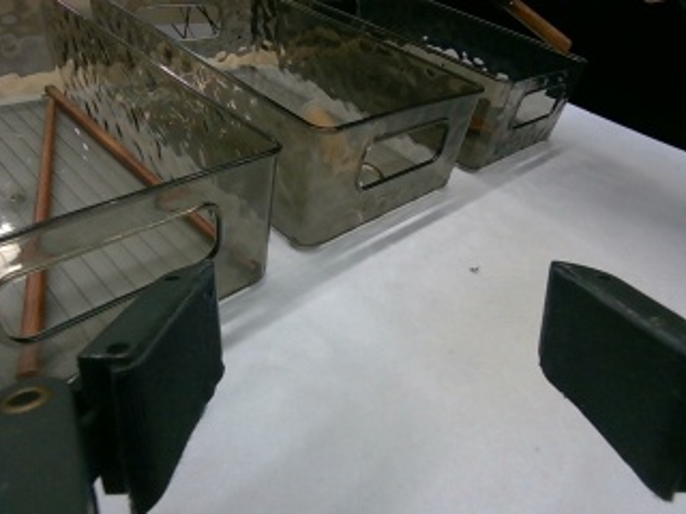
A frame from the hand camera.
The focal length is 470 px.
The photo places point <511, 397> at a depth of 21.4 cm.
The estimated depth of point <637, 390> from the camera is 7.4 cm.
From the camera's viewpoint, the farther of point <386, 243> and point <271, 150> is point <386, 243>.
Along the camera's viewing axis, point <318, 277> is 25.4 cm out.
